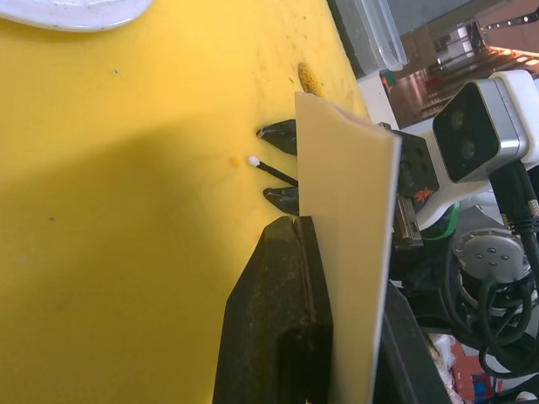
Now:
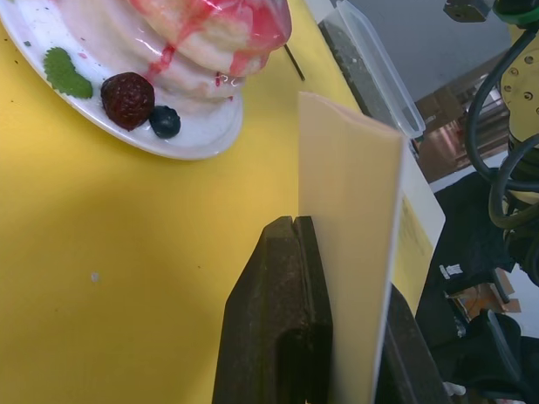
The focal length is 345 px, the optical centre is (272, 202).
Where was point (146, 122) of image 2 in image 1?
out of view
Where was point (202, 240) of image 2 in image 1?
[72, 168]
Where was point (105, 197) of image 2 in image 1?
out of view
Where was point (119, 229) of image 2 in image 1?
out of view
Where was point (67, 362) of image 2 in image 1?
out of view
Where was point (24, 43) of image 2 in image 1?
out of view
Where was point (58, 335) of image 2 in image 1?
out of view
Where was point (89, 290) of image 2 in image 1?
out of view
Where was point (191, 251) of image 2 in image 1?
[44, 186]
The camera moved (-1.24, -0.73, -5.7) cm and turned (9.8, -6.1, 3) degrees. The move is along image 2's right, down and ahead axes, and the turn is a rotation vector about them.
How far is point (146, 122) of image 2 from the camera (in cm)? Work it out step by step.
In image 1: out of view, so can't triangulate
Estimated depth ≈ 14.0 cm
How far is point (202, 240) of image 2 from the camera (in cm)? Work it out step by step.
In image 1: (72, 168)
Lens distortion: small
With the camera's turn undone = (72, 168) rotated by (-9.8, 6.1, -3) degrees = (118, 236)
Disparity in x = 118 - 202 = -84 px
Pixels from centre = 118 - 272 = -154 px
Depth = (focal length × move right - pixels from centre × move ahead) / disparity = (345 × (-1.24) - (-154) × (-5.7)) / (-84) = (-427.8 - 877.8) / (-84) = -1305.6 / (-84) = 15.5 cm
